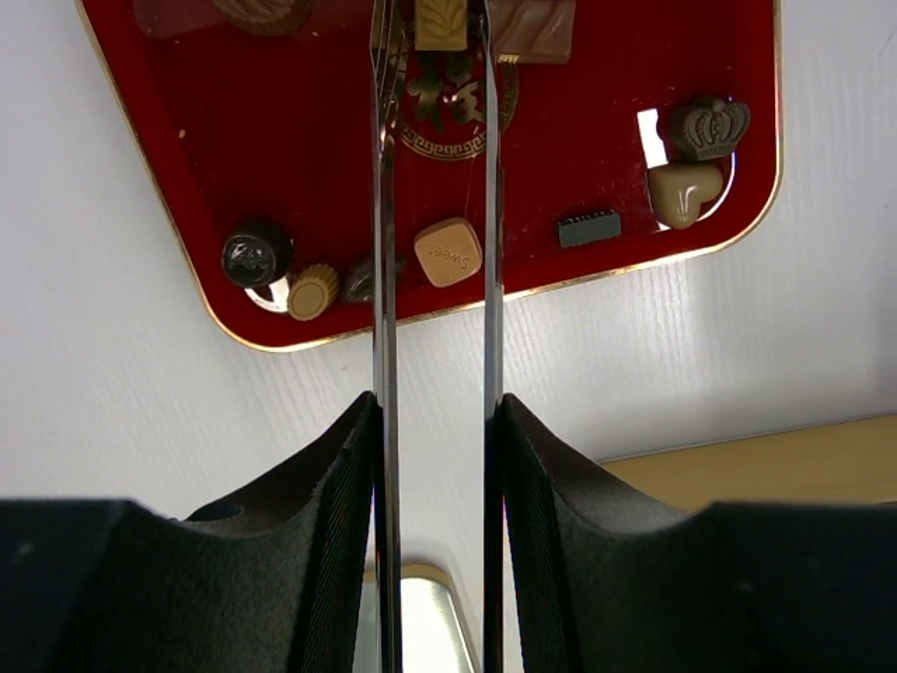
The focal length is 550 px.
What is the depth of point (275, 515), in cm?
7.0
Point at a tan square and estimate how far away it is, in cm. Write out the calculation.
Position in the image: (446, 246)
Edges: (437, 225), (462, 280)
Size in pixels = sqrt((462 - 437)^2 + (280 - 225)^2) = 60 px
Real size: about 2.5 cm
Depth = focal length * real size / size in pixels = 550 * 2.5 / 60 = 22.9 cm
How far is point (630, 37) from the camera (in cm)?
21.0
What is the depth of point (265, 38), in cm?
21.1
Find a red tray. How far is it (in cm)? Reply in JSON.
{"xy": [254, 125], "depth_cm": 22.3}
